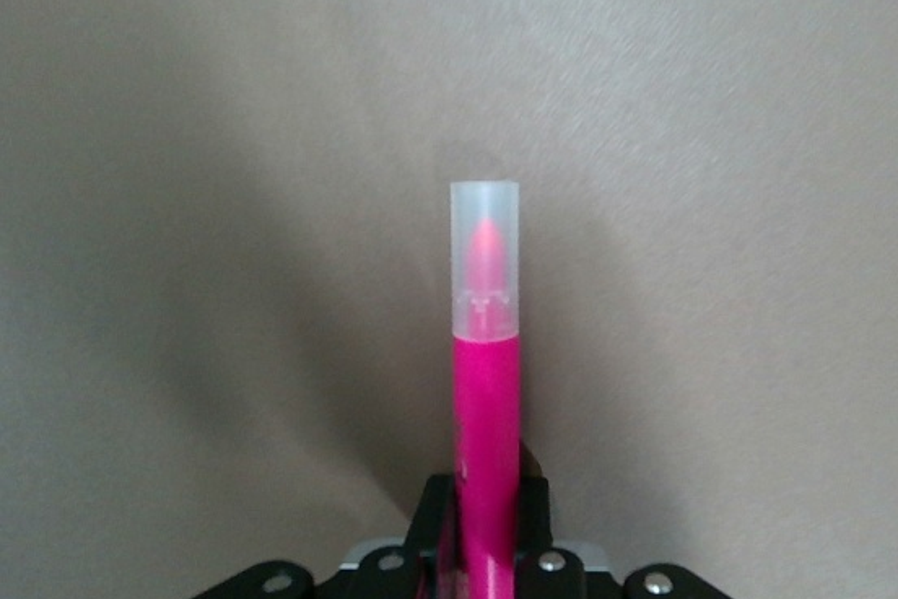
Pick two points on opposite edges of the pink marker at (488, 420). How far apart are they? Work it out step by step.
Actual span ≈ 1.4 cm
Edges: (456, 421), (518, 420)
Span in pixels = √((518 - 456)² + (421 - 420)²) = 62 px
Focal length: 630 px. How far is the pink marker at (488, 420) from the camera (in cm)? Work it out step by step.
Depth = focal length · actual span / span in pixels = 630 · 1.4 / 62 = 14.2 cm
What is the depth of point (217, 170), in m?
0.148
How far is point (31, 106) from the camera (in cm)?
14.6
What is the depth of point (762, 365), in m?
0.151
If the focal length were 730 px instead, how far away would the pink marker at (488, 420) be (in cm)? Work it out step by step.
Depth = focal length · actual span / span in pixels = 730 · 1.4 / 62 = 16.5 cm
